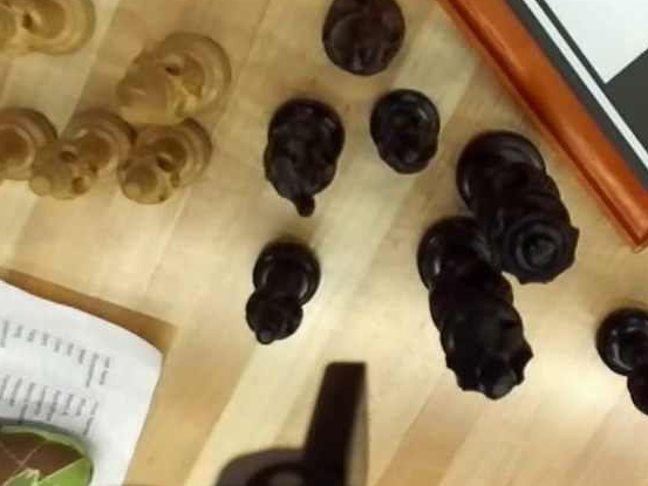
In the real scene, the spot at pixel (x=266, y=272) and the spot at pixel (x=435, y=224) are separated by 7.3 centimeters, point to point.
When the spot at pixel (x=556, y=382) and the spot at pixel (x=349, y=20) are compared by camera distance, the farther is the spot at pixel (x=556, y=382).
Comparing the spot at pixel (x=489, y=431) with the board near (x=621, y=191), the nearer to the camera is the board near (x=621, y=191).
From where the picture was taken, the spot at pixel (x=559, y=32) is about 31.6 centimeters away.
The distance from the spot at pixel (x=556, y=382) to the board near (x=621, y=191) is 9.6 centimeters.
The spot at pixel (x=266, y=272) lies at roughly 36.0 centimeters from the camera.
